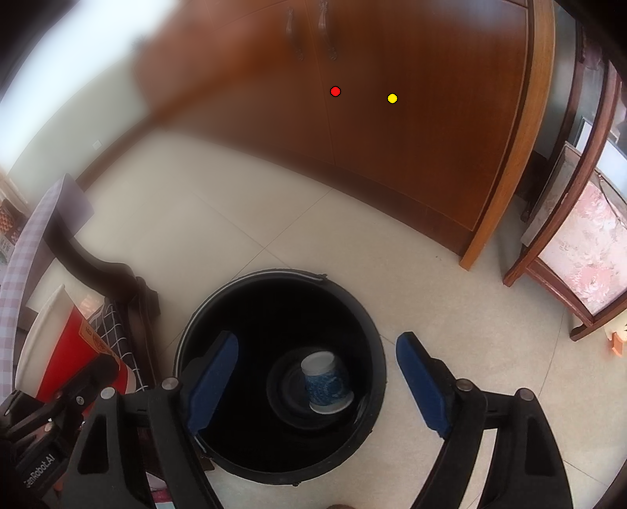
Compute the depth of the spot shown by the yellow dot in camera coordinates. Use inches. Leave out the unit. 12.9
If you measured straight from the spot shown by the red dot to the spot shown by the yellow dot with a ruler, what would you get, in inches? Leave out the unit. 5.1
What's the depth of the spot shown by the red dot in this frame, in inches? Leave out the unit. 15.5
